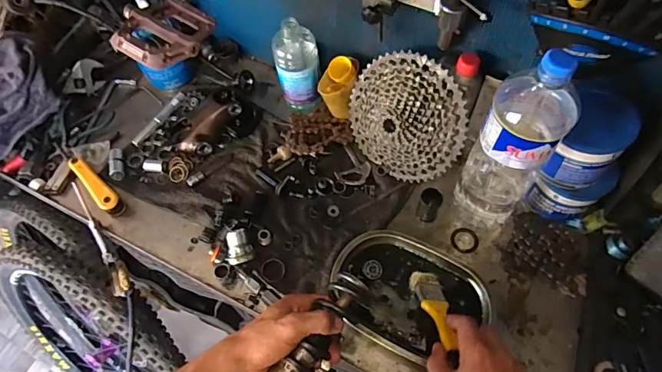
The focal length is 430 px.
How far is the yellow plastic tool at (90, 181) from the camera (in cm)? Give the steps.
Edge pixels: (75, 158), (113, 208)
Actual size across the view ≈ 10.6 cm
Size in the image = sqrt((113 - 75)^2 + (208 - 158)^2) = 63 px
Depth = focal length * actual size / size in the image = 430 * 10.6 / 63 = 72.3 cm
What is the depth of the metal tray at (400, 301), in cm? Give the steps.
Edge pixels: (346, 245), (490, 323)
Actual size across the view ≈ 23.1 cm
Size in the image = sqrt((490 - 346)^2 + (323 - 245)^2) = 164 px
Depth = focal length * actual size / size in the image = 430 * 23.1 / 164 = 60.6 cm
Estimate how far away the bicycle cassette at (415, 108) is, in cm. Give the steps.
Edge pixels: (409, 50), (408, 182)
Actual size across the view ≈ 19.8 cm
Size in the image = sqrt((409 - 408)^2 + (182 - 50)^2) = 132 px
Depth = focal length * actual size / size in the image = 430 * 19.8 / 132 = 64.5 cm
